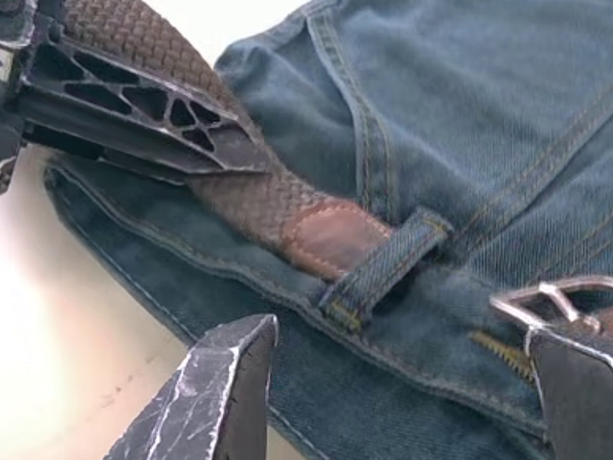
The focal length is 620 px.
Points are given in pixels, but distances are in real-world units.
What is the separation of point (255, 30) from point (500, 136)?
122 mm

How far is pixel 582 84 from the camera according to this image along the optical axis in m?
0.246

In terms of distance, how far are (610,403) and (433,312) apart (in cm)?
9.4

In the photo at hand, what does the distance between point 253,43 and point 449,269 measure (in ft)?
0.474

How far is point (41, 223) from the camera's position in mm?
202

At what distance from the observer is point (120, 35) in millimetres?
191

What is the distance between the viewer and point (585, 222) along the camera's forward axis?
18.8cm

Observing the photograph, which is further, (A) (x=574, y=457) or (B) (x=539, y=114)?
(B) (x=539, y=114)

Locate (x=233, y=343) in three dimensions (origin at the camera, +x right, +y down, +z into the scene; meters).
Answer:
(-0.009, 0.015, 0.081)

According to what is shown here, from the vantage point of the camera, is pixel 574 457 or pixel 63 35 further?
pixel 63 35

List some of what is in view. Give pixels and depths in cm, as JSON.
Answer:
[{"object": "braided belt", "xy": [258, 204], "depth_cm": 18.8}, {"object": "buckle", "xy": [596, 313], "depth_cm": 15.9}]

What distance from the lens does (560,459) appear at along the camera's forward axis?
3.36 inches

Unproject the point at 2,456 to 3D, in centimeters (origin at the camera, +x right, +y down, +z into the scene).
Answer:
(-7.2, 5.4, 15.1)

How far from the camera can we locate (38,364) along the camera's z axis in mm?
168

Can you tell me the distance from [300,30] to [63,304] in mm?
165

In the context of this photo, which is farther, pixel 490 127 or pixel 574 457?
pixel 490 127

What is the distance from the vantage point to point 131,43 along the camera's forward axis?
192 mm

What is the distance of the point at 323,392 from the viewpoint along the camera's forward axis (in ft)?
0.510
